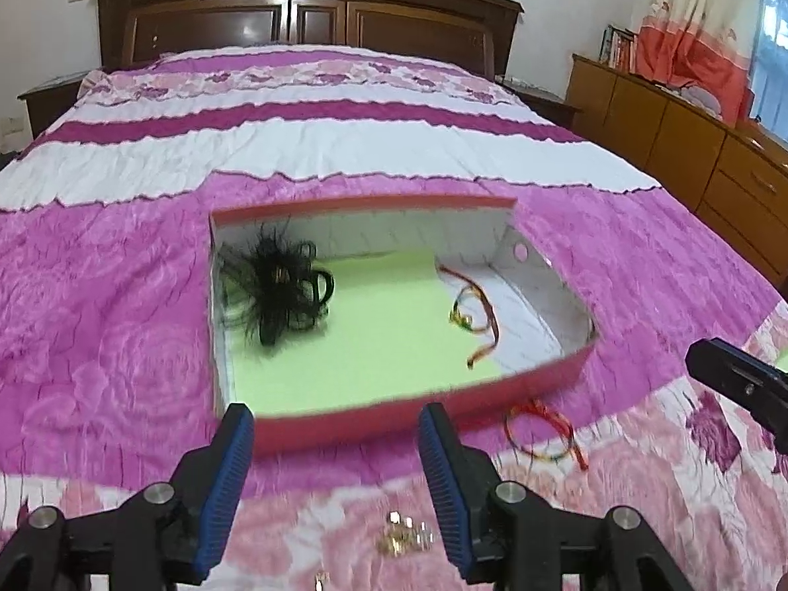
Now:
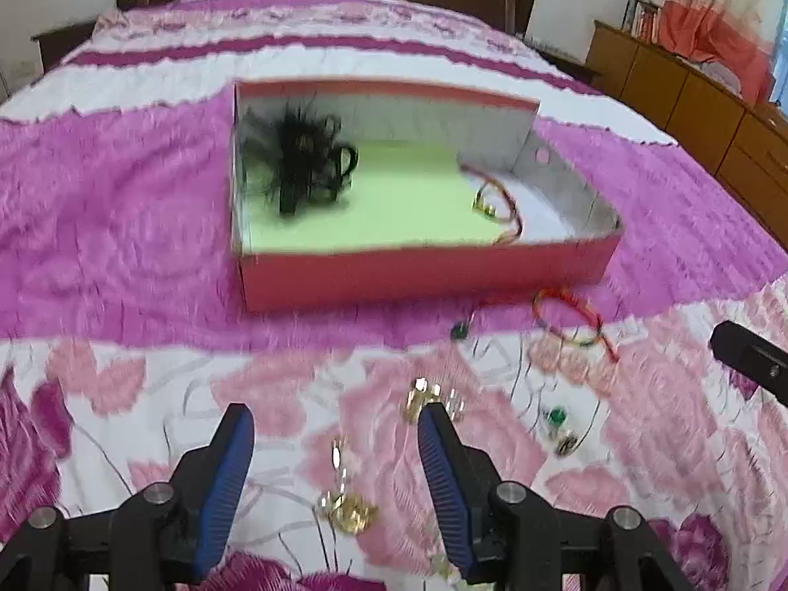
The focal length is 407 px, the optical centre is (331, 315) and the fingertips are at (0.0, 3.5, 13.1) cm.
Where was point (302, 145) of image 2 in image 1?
[278, 277]
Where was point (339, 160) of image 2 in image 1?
[316, 286]
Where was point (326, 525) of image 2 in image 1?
out of view
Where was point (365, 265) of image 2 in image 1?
[340, 420]
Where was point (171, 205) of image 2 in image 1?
[156, 335]
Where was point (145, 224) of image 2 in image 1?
[133, 357]
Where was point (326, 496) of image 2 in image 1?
out of view
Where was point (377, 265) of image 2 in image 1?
[351, 419]
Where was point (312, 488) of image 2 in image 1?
out of view
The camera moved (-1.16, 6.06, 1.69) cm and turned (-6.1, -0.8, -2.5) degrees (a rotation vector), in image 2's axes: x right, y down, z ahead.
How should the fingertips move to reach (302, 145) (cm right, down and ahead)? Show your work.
In image 1: (278, 277)
Lens distortion: too large to triangulate
Estimated depth ≈ 26.9 cm
Right of the camera ≈ -2.1 cm
Down from the camera ≈ -12.0 cm
From the fingertips = (right, down, depth) - fingertips = (-2.1, -12.0, 26.9) - (0.0, 3.5, 13.1) = (-2.1, -15.5, 13.8) cm
Between the fingers? no
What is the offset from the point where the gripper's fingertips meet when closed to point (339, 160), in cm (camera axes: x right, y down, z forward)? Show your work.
In image 1: (316, 286)
Lens distortion: too large to triangulate
Estimated depth ≈ 29.0 cm
Right of the camera ≈ 0.6 cm
Down from the camera ≈ -11.6 cm
From the fingertips = (right, down, depth) - fingertips = (0.6, -11.6, 29.0) - (0.0, 3.5, 13.1) = (0.6, -15.1, 15.9) cm
Between the fingers? no
